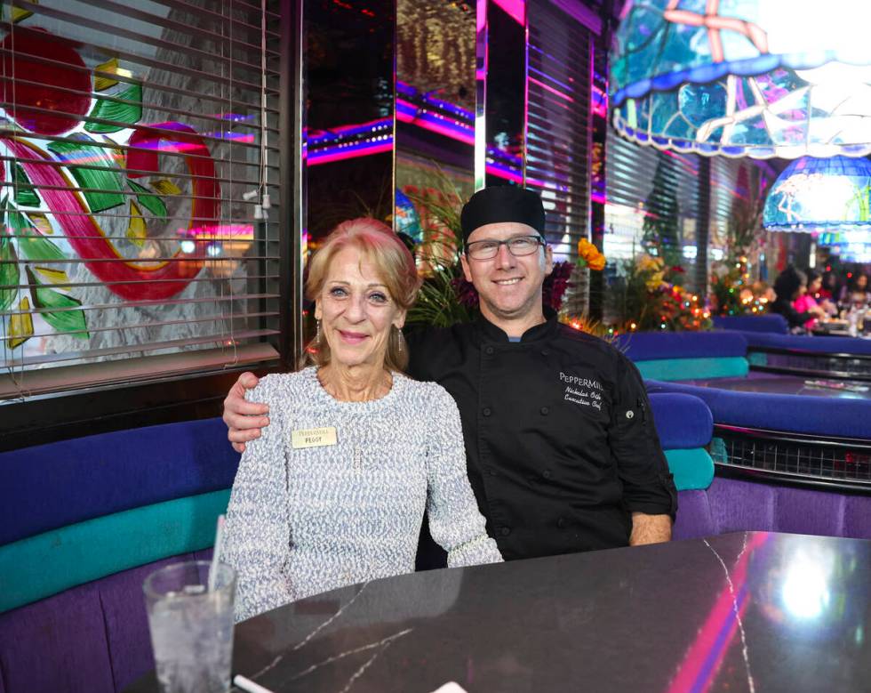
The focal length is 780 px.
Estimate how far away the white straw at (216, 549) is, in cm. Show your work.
Opposite edges: (220, 514), (210, 592)
Actual span ≈ 8.1 cm
Span in pixels = √((220 - 210)² + (592 - 514)²) = 79 px
Distance = focal length × actual span / span in pixels = 780 × 8.1 / 79 = 80.0 cm
